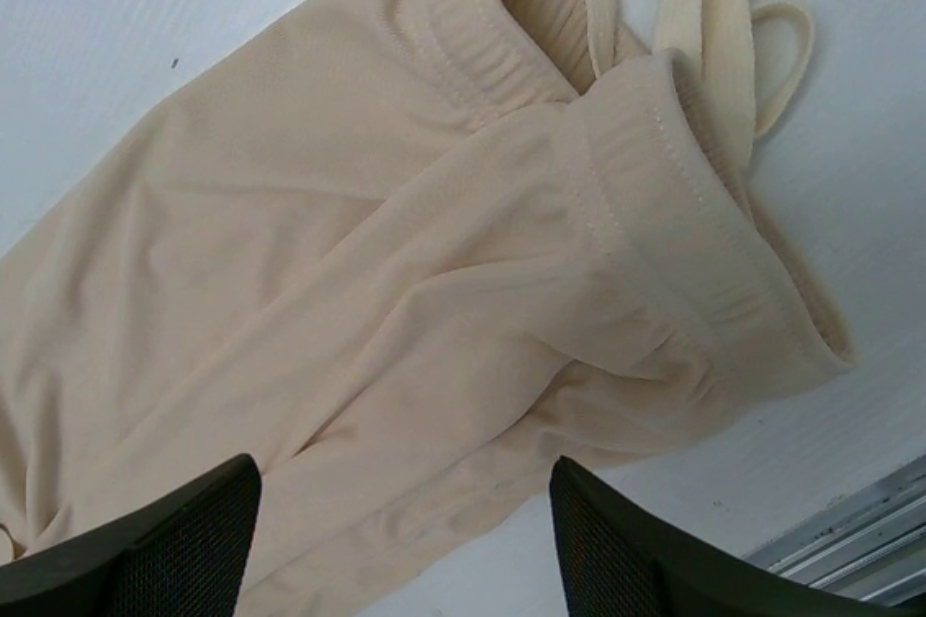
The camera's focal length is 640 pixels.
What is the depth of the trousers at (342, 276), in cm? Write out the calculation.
Actual size ~ 21.9 cm
Edges: (228, 58), (477, 535)
Size in the image = sqrt((477 - 228)**2 + (535 - 58)**2) = 538 px
Distance = focal length * actual size / size in the image = 640 * 21.9 / 538 = 26.1 cm
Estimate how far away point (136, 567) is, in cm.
8.7
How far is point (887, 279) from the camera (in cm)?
20.9
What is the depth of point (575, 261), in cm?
19.3
